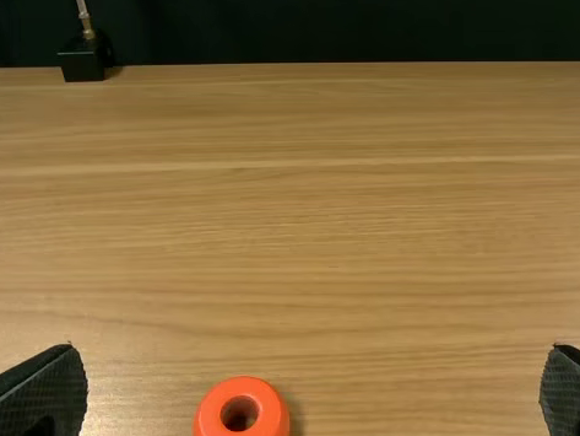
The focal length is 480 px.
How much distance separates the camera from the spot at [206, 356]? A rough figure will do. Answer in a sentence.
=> Measured from the camera, the spot at [206, 356] is 11 inches away.
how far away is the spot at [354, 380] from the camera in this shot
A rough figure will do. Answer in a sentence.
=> Measured from the camera, the spot at [354, 380] is 10 inches away.
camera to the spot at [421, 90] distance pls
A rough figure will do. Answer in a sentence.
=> The z-distance from the camera to the spot at [421, 90] is 21 inches.
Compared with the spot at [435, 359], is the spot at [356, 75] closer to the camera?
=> no
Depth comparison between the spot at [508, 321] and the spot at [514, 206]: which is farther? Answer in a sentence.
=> Of the spot at [508, 321] and the spot at [514, 206], the more distant from the viewpoint is the spot at [514, 206].
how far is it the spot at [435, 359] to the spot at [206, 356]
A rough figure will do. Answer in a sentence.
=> The direct distance between the spot at [435, 359] and the spot at [206, 356] works out to 5 inches.
